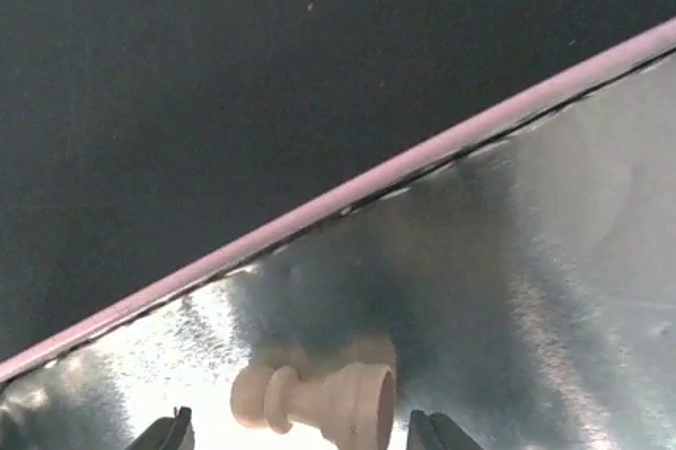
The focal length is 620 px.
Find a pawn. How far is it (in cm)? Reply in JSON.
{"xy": [346, 403], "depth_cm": 9.9}
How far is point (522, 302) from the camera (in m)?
0.104
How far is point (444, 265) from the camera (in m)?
0.107
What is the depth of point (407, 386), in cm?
11.0
